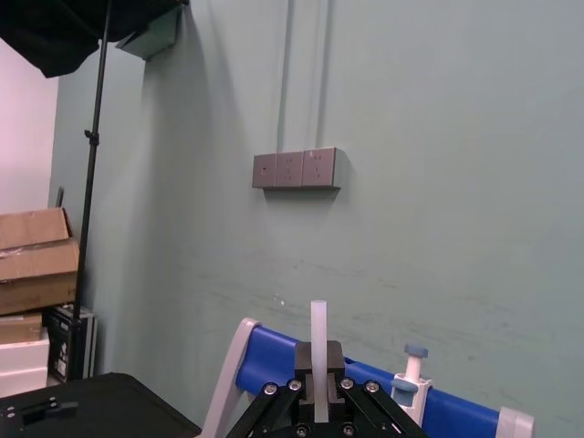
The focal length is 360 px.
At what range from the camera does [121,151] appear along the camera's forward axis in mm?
1575

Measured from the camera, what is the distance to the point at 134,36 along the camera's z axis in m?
1.307

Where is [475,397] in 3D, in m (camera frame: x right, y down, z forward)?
(0.306, 0.293, 0.604)

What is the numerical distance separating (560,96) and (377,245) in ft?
1.293

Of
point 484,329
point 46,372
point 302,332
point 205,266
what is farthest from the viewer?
point 46,372

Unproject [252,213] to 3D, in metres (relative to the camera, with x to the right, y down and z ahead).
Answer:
(-0.120, -0.030, 0.995)

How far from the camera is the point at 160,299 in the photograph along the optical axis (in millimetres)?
1289

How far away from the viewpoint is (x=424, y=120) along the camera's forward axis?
0.694 meters

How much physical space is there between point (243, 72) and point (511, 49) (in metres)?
0.707

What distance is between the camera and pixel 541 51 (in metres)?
0.578

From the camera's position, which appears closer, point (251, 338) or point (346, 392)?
point (346, 392)

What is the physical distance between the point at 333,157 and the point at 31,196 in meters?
2.218

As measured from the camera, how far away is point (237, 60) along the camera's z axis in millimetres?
1077

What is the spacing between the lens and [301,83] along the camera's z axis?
0.905 meters

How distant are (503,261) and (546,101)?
0.265 metres

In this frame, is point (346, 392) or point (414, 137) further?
point (414, 137)

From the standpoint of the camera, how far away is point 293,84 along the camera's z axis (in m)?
0.924

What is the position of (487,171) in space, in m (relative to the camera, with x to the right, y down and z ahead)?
(0.332, -0.093, 0.617)

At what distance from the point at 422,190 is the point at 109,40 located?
1083 millimetres

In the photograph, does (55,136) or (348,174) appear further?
(55,136)

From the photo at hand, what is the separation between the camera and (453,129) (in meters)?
0.659

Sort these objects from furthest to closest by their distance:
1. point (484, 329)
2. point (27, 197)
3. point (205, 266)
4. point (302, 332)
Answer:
1. point (27, 197)
2. point (205, 266)
3. point (302, 332)
4. point (484, 329)

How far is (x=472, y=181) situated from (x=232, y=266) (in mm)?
670
